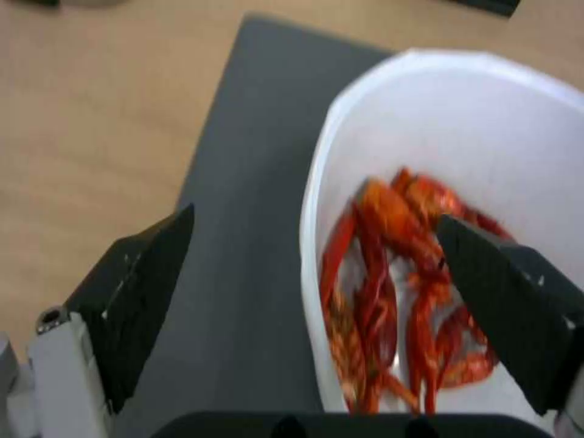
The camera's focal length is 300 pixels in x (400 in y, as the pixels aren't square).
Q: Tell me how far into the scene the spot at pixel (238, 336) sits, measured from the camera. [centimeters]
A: Roughly 19.3 centimeters
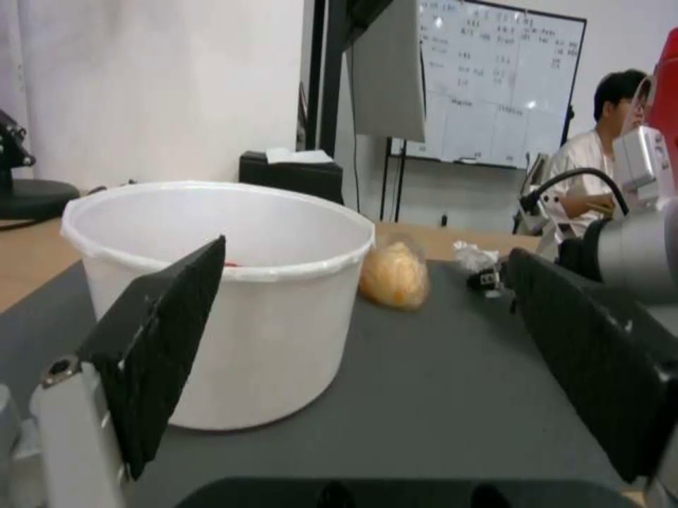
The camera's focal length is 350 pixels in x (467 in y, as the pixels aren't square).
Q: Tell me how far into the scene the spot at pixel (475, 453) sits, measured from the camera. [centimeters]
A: Roughly 24.1 centimeters
